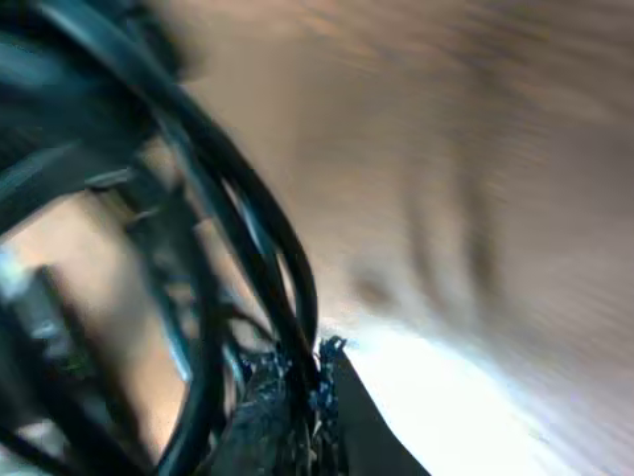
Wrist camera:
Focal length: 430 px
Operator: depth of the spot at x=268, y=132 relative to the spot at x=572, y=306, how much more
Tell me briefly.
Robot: Close to 6.0 inches.
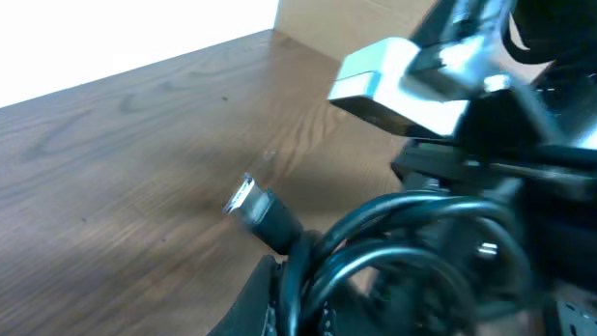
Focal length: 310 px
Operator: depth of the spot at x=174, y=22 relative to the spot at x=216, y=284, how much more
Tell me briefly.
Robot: Close to 11.1 inches.
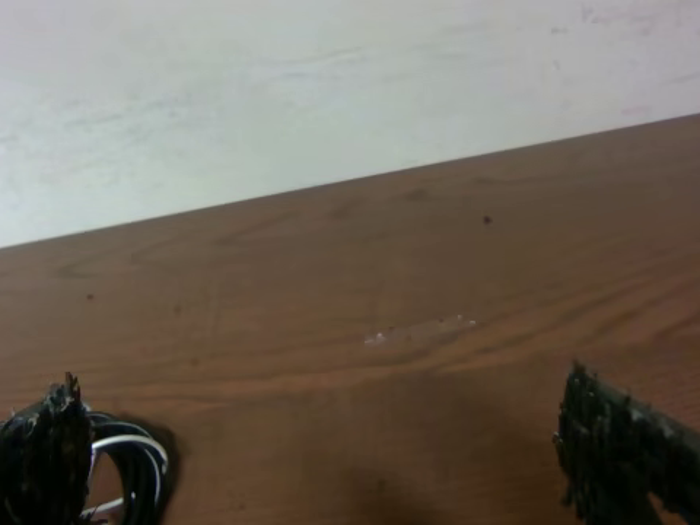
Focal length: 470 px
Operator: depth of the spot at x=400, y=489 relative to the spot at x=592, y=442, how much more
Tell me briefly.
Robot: Close to 6.9 inches.
